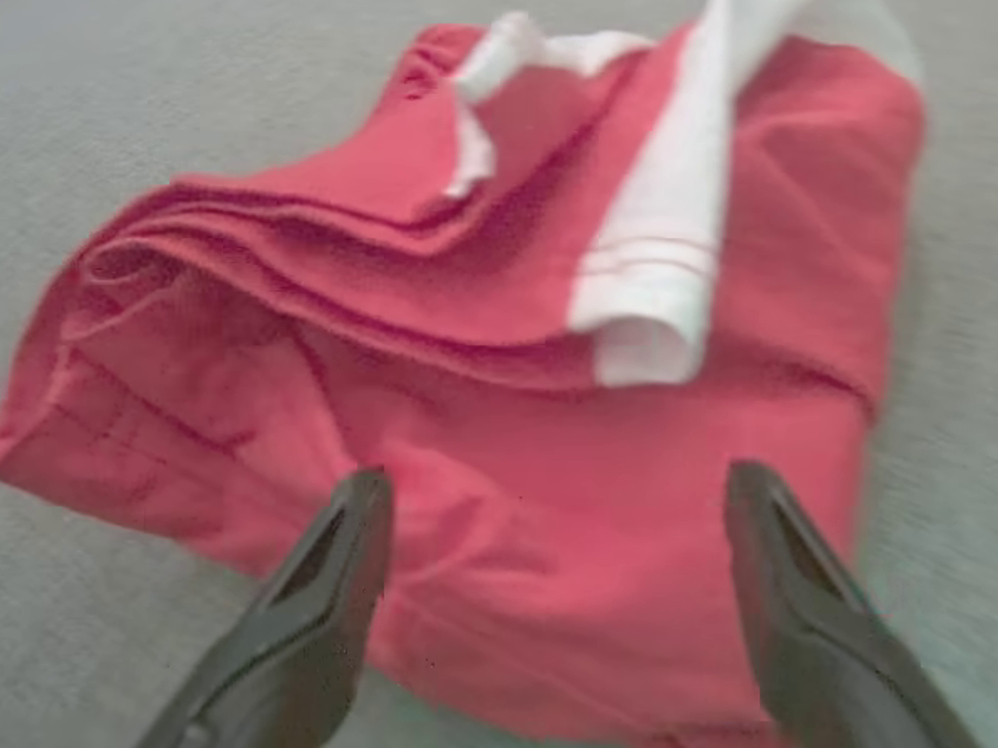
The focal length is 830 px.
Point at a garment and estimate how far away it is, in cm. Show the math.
Location: (534, 302)
Opposite edges: (215, 178), (869, 425)
Size in the image = sqrt((869 - 215)^2 + (425 - 178)^2) = 699 px
Real size ≈ 12.2 cm
Depth = focal length * real size / size in the image = 830 * 12.2 / 699 = 14.5 cm
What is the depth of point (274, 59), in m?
0.306
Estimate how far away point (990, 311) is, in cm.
18.6
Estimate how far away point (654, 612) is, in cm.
12.2
